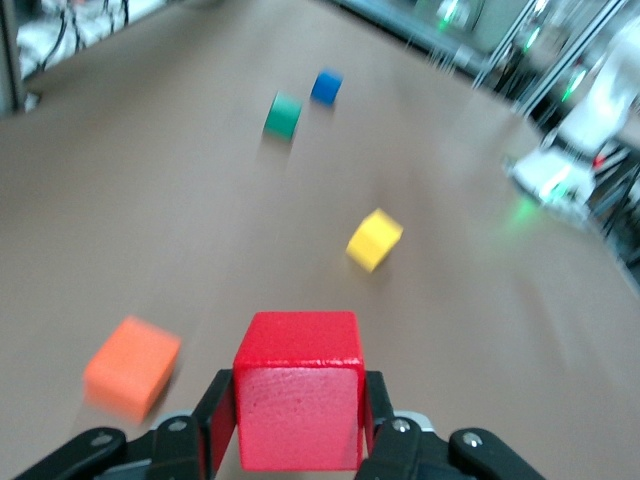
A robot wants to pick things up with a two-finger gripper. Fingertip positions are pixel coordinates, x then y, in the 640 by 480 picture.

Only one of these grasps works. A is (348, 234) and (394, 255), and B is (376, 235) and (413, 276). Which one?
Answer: A

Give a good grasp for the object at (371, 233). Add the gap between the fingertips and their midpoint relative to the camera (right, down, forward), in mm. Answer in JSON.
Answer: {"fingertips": [[354, 228], [391, 256]], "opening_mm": 67, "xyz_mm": [71, -3, 551]}

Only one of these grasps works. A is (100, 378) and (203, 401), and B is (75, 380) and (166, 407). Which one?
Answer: B

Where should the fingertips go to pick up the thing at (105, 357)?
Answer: [[89, 356], [175, 395]]

